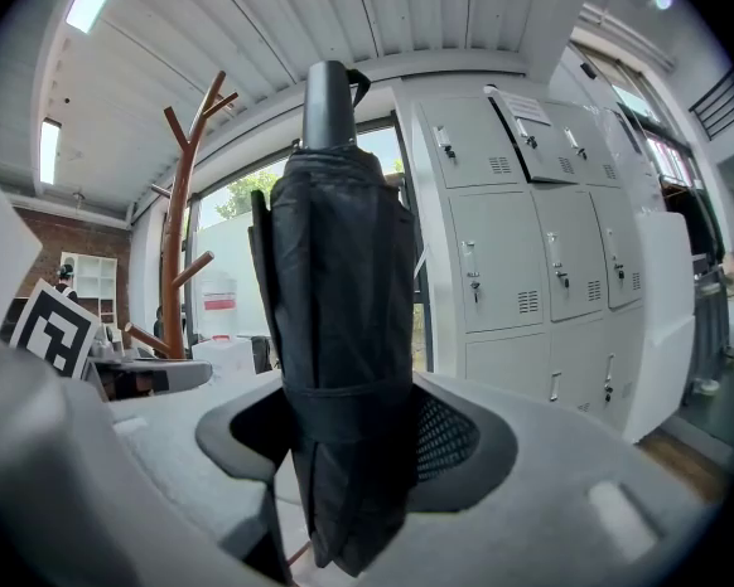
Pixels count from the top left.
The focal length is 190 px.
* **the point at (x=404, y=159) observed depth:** 119 cm
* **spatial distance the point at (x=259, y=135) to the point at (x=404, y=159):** 130 cm
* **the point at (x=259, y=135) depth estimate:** 121 cm
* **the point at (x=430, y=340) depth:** 121 cm
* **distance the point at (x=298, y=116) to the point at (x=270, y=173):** 62 cm
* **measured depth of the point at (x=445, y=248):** 57 cm
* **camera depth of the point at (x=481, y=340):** 52 cm
